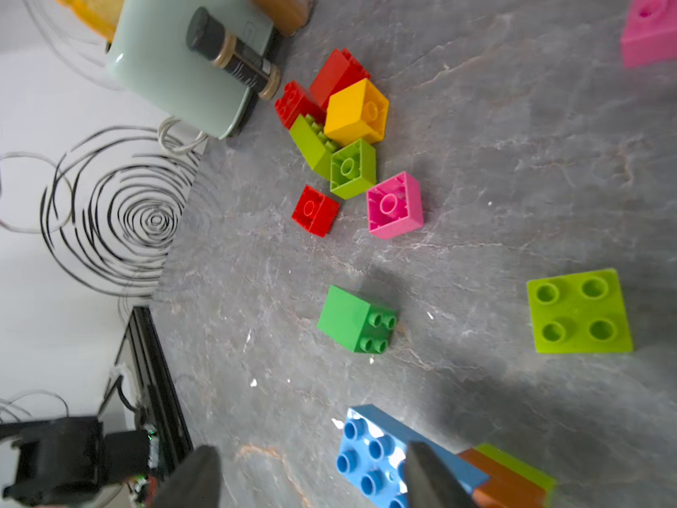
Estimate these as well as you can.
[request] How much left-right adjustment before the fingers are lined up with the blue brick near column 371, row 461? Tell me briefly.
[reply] 2.8 cm right, approximately.
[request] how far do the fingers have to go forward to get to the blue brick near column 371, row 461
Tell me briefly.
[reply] About 3.6 cm along the axis.
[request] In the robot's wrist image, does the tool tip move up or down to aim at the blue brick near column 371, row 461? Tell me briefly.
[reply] I'd say down.
